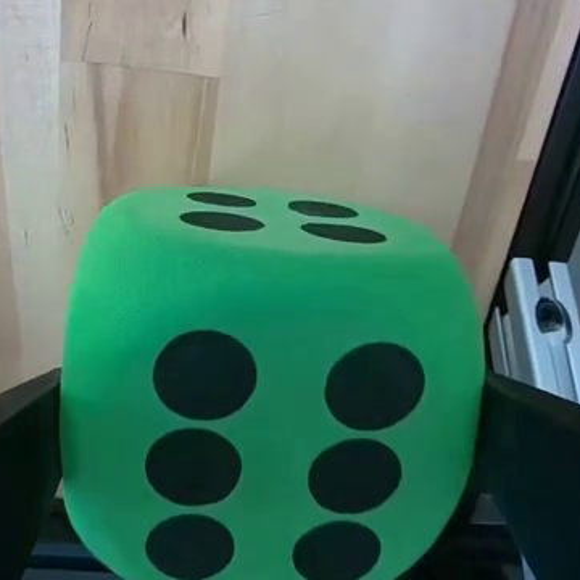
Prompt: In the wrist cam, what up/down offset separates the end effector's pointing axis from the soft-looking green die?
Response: Roughly 2 cm up.

